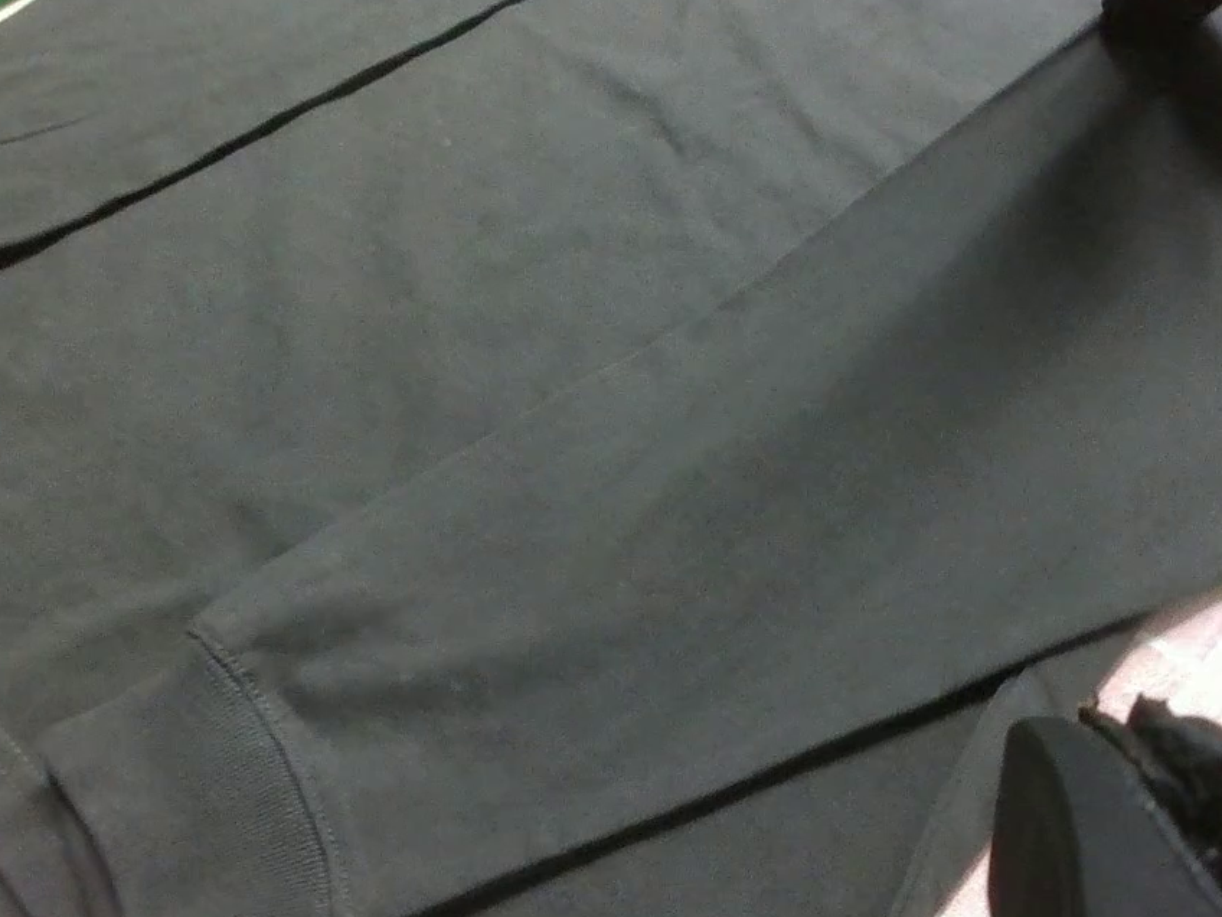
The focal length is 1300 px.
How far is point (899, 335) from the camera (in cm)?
41.4
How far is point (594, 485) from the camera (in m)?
0.390
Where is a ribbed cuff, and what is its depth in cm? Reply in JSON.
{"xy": [170, 766], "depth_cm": 34.9}
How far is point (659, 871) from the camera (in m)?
0.324
